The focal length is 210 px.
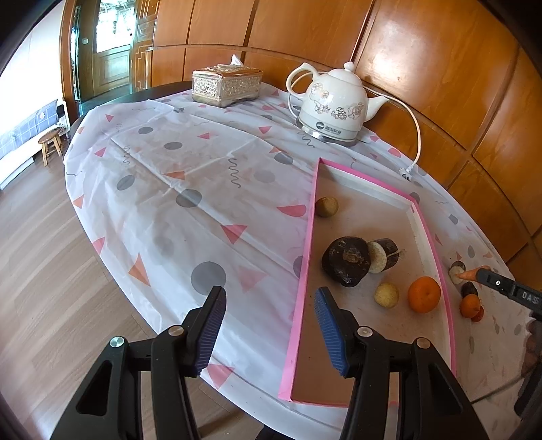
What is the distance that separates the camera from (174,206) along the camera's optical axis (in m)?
0.21

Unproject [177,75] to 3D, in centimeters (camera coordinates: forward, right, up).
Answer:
(73.1, -46.0, 80.2)

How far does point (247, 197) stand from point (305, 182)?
0.10 m

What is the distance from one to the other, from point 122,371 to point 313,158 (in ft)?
1.19

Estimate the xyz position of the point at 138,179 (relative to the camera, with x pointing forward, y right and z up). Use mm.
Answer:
(225, -170, 73)

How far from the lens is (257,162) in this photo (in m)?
0.30

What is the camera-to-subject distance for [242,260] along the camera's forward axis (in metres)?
0.19

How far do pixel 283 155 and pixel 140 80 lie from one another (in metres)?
2.36

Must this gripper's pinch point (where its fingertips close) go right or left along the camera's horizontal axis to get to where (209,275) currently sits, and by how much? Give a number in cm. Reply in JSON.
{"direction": "left", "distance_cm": 5.2}

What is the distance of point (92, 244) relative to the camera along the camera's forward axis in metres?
0.18

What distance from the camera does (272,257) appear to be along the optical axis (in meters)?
0.20

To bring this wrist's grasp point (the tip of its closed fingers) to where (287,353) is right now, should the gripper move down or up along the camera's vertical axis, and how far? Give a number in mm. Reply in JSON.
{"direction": "down", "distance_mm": 45}

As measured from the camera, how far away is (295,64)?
1.536 ft

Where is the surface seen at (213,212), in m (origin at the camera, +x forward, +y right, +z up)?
(0.217, -0.059, 0.025)

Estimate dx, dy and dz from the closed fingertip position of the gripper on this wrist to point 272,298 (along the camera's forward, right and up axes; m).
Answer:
(0.042, 0.003, -0.018)

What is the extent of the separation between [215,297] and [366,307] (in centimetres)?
15.1

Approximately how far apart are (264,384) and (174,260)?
0.13 metres

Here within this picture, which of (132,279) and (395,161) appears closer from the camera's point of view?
(132,279)

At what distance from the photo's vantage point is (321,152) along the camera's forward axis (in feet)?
1.14

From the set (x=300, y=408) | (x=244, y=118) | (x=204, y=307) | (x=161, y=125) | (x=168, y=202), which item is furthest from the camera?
(x=244, y=118)

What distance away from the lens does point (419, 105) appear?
34.0 cm

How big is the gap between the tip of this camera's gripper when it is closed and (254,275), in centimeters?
5.2

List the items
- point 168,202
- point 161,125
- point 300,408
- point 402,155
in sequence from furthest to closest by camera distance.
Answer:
point 402,155 > point 161,125 > point 168,202 > point 300,408

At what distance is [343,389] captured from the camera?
12.8cm

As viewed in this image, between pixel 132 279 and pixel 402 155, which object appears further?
pixel 402 155

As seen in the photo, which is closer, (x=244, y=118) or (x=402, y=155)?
(x=244, y=118)

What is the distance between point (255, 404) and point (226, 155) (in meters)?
0.31
